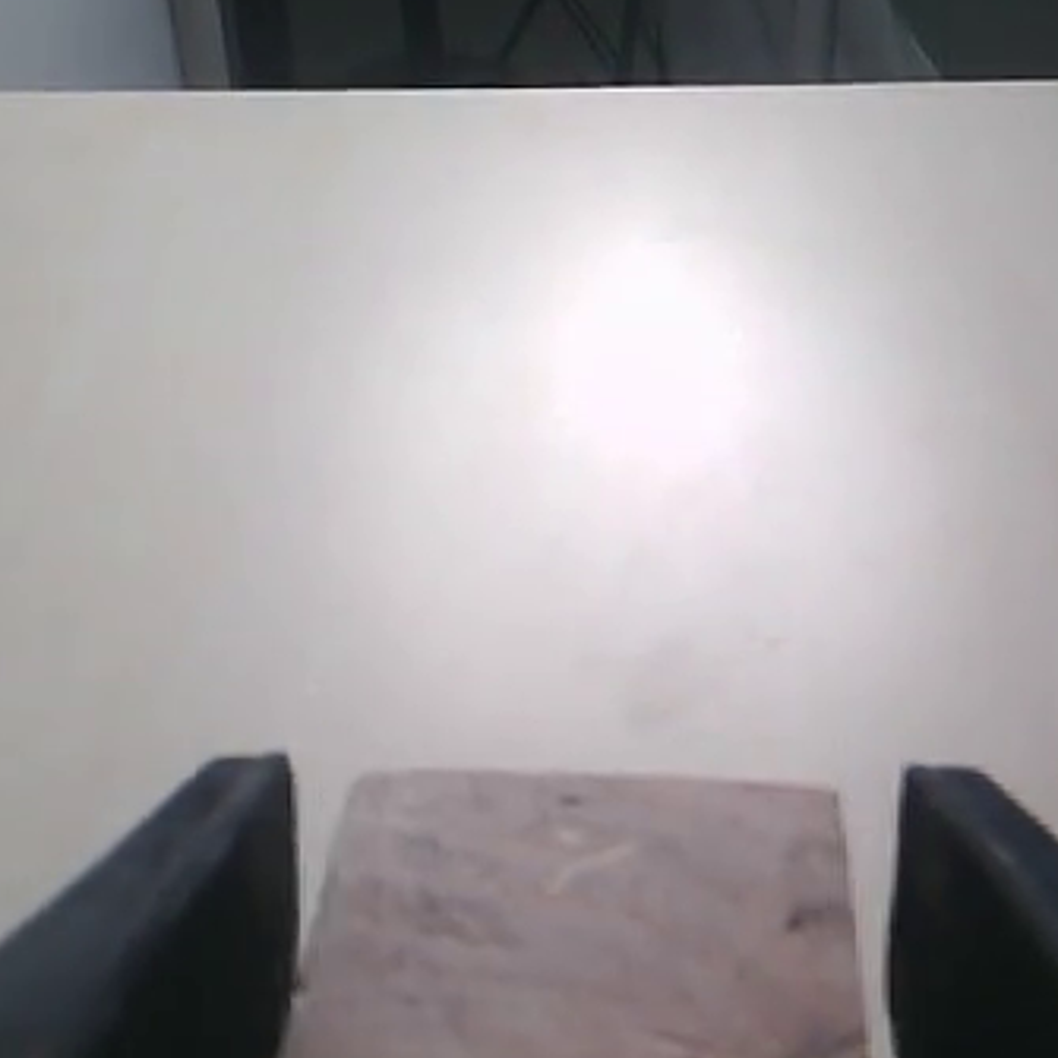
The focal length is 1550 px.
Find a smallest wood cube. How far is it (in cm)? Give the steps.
Pixel: (589, 1021)
Edges: (292, 1029), (866, 1029)
Size in pixels = 866 - 292 = 574 px
Actual size: about 3.7 cm
Depth = focal length * actual size / size in pixels = 1550 * 3.7 / 574 = 10.0 cm
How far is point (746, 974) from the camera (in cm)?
10.3
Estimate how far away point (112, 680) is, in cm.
45.7
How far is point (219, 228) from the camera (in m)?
0.695
